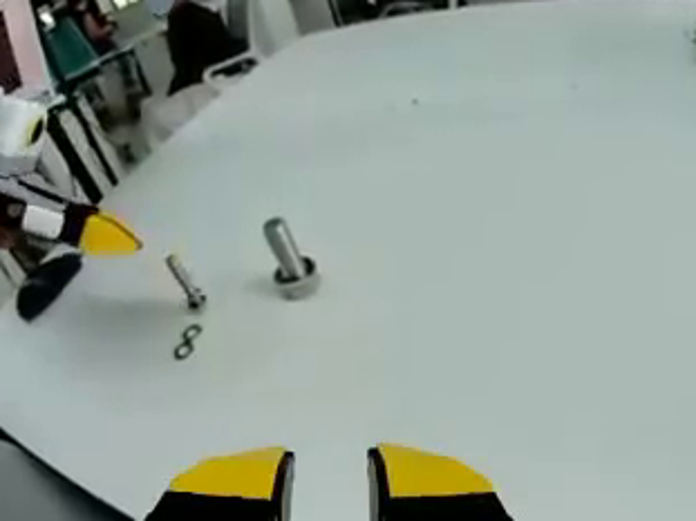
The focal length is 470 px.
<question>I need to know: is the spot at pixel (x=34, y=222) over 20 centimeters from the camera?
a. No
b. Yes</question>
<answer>b. Yes</answer>
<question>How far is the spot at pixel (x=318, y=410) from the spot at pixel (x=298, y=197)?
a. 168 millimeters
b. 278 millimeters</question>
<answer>b. 278 millimeters</answer>
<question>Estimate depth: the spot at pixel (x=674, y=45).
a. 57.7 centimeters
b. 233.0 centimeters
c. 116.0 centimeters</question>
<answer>a. 57.7 centimeters</answer>
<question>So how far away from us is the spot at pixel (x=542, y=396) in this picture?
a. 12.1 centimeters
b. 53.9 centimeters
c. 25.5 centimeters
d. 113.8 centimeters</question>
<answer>c. 25.5 centimeters</answer>
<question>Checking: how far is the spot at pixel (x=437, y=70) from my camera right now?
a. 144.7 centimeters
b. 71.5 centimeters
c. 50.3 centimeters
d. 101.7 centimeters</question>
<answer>b. 71.5 centimeters</answer>
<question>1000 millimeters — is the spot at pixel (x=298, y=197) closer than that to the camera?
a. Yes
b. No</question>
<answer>a. Yes</answer>
